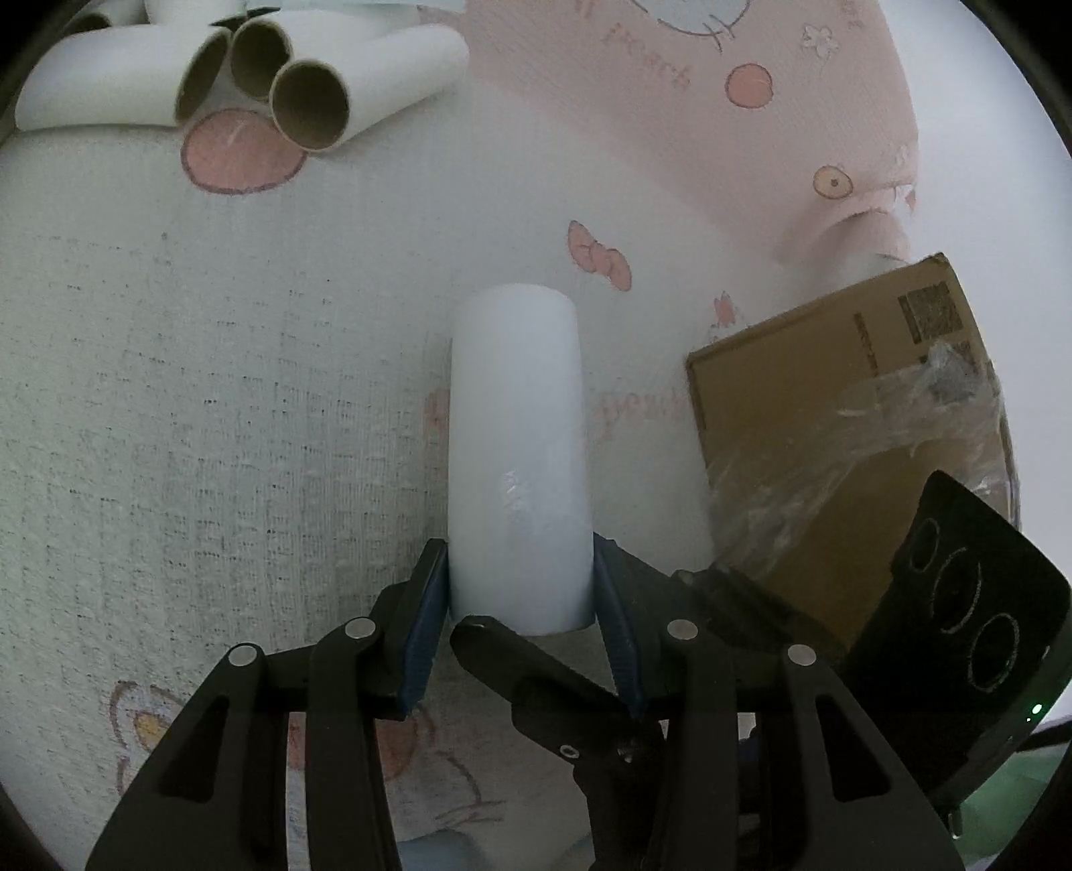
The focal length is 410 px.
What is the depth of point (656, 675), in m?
0.067
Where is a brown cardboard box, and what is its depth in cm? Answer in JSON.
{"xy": [798, 403], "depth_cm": 19.9}
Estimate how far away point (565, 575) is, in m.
0.102
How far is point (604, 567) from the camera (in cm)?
10.4
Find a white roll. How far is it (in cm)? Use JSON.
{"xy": [519, 506], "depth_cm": 10.5}
